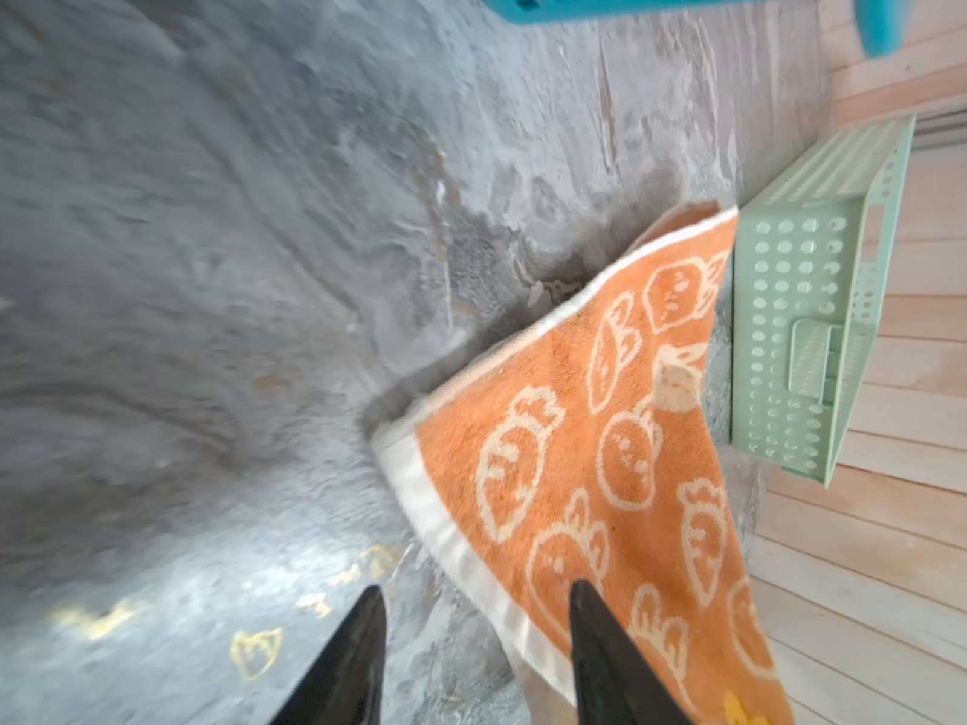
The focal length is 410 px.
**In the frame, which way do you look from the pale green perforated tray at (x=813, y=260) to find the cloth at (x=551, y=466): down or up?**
down

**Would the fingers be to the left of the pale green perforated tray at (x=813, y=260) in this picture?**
Yep

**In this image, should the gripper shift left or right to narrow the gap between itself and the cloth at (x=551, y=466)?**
right

